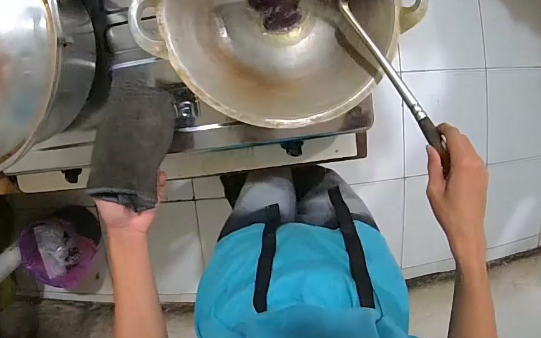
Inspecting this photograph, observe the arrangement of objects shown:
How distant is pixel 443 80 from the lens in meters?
1.334

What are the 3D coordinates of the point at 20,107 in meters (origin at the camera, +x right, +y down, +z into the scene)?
(-0.302, -0.069, 0.388)

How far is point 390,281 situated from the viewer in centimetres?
50.7

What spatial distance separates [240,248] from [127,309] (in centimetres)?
20.9

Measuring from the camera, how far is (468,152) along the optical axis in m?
0.391

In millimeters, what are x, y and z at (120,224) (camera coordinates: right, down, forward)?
(-194, 75, 471)

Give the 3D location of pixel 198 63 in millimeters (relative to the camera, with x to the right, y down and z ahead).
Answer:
(-98, -145, 510)

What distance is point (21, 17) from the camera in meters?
0.342

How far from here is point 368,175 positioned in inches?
55.33

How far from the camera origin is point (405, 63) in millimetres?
1303

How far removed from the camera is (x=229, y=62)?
0.531 meters

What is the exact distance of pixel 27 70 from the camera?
1.199ft

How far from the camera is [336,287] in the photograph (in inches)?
18.70
